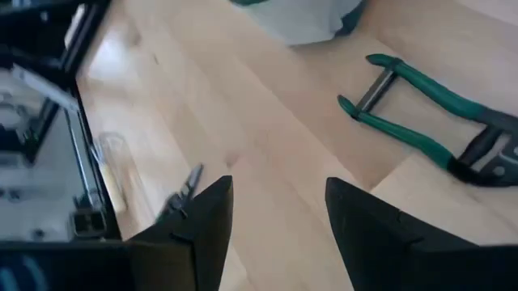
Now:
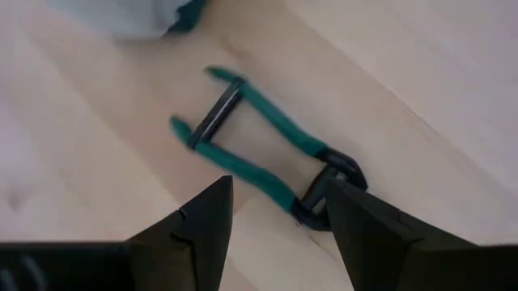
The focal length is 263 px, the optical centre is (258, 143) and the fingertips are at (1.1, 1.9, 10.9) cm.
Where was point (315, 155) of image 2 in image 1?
[472, 118]
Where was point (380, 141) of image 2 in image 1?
out of view
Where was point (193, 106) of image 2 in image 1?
[354, 87]
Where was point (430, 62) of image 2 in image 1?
out of view
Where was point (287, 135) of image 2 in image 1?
[442, 102]
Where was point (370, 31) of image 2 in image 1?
out of view
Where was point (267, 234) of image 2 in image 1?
[423, 188]
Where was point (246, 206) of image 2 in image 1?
[404, 163]
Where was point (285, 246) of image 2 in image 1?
[440, 198]
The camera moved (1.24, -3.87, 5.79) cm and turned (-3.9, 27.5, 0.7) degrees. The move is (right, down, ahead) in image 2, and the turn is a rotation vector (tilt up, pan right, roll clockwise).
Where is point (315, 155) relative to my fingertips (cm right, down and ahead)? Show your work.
Match in image 1: (472, 118)
Lens distortion: small
Without the rotation = (472, 118) rotated by (3.9, -27.5, -0.7) degrees = (313, 105)
Parallax in y = 105 − 155 = -50 px
Pixels from centre = 105 − 143 = -38 px
Depth = (focal length × move down − pixels from centre × move ahead) / parallax = (263 × (-3.87) − (-38) × 5.79) / (-50) = (-1017.81 − (-220.02)) / (-50) = -797.79 / (-50) = 16.0 cm
Right of the camera = (x − centre x) × depth / focal length = (315 − 258) × 16.0 / 263 = 3.5 cm
Down from the camera = (y − centre y) × depth / focal length = (155 − 143) × 16.0 / 263 = 0.7 cm
From the fingertips = (right, down, depth) − fingertips = (3.5, 0.7, 16.0) − (1.1, 1.9, 10.9) = (2.4, -1.2, 5.1) cm
Between the fingers? no
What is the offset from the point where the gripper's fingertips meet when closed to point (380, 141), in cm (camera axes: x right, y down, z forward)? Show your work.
Match in image 1: out of view, so can't triangulate
Depth ≈ 15.3 cm
Right of the camera = (x − centre x) × depth / focal length = (380 − 258) × 15.3 / 263 = 7.1 cm
Down from the camera = (y − centre y) × depth / focal length = (141 − 143) × 15.3 / 263 = -0.1 cm
From the fingertips = (right, down, depth) − fingertips = (7.1, -0.1, 15.3) − (1.1, 1.9, 10.9) = (6.0, -2.0, 4.4) cm
Between the fingers? no
